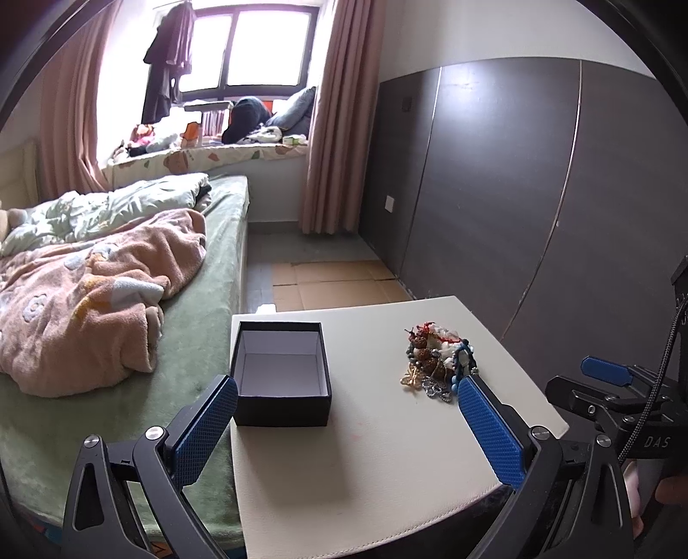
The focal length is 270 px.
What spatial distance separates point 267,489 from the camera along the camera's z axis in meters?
0.195

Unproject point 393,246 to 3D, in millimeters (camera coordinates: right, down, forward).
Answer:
(266, -297, 1468)

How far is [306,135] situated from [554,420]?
6.232 ft

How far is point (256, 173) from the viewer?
151.1 cm

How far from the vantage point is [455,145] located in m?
0.873

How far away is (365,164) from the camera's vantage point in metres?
1.607

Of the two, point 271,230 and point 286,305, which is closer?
point 286,305

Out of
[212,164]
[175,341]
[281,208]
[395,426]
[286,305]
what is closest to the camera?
[395,426]

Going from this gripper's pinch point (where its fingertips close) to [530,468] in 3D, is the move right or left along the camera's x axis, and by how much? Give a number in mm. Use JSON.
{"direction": "right", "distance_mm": 52}

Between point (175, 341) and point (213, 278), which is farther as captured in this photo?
point (213, 278)

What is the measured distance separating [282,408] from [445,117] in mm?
1201

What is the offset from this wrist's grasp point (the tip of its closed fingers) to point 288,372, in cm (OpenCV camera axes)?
(-7.3, 5.8, 18.9)

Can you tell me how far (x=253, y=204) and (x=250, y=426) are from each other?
5.480 feet

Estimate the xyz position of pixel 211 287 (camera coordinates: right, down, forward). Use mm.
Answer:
(-256, -23, 457)

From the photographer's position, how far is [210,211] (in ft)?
2.706

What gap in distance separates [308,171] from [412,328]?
1390 millimetres

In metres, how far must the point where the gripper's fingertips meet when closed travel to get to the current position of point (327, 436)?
0.170

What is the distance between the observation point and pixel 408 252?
52.02 inches

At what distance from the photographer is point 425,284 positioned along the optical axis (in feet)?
3.932

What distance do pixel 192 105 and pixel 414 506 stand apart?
205.1 cm

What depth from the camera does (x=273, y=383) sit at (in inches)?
11.92

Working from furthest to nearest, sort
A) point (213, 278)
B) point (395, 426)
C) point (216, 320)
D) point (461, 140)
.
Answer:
point (461, 140) > point (213, 278) > point (216, 320) > point (395, 426)

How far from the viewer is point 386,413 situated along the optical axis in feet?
0.952

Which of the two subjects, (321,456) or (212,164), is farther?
(212,164)

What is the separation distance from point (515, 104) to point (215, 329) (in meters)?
1.025

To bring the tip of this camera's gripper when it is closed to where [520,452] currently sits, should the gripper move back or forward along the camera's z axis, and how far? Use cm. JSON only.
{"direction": "back", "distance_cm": 7.4}

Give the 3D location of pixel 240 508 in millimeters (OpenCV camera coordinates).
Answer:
(-97, 191, 171)
